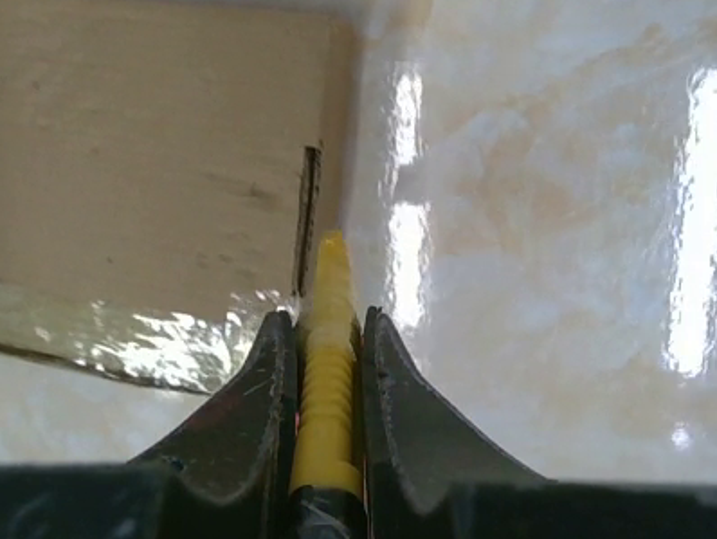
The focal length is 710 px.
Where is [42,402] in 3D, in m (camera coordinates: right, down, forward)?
(-0.140, 0.059, 0.314)

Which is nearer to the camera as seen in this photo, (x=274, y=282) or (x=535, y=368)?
(x=274, y=282)

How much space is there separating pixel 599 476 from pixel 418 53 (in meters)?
0.169

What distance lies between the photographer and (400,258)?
0.855ft

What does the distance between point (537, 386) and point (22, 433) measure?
228 mm

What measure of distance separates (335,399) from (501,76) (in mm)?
160

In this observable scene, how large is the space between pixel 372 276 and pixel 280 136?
68 mm

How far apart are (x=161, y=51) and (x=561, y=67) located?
13.1 cm

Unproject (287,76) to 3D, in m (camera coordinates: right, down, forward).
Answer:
(-0.022, -0.060, 0.218)

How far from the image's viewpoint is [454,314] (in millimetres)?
262

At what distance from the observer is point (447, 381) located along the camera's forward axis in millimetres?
270

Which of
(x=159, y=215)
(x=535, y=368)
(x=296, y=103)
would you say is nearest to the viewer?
(x=296, y=103)

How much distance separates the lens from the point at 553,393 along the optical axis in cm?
26.2

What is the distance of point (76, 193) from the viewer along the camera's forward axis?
245 mm

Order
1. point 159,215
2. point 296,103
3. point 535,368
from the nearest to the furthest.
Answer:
1. point 296,103
2. point 159,215
3. point 535,368

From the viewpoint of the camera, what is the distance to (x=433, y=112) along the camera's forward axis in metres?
0.244

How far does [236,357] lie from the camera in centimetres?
24.9

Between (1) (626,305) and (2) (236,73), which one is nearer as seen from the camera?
(2) (236,73)

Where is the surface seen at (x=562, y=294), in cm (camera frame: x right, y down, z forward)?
(7.3, 0.9, 25.1)

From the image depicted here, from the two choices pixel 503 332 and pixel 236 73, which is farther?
pixel 503 332

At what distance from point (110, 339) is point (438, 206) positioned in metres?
0.128

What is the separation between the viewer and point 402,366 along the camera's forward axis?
11.2 cm

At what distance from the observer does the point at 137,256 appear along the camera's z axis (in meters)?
0.247
